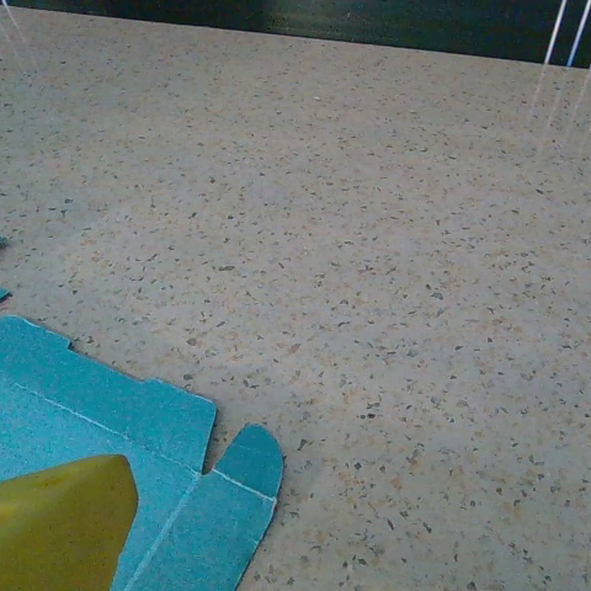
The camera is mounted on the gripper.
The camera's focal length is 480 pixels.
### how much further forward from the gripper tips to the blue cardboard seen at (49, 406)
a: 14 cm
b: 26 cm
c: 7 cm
c

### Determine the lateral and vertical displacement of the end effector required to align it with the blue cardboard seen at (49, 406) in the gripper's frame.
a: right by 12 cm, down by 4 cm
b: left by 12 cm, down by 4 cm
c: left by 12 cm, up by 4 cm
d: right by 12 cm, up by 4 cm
b

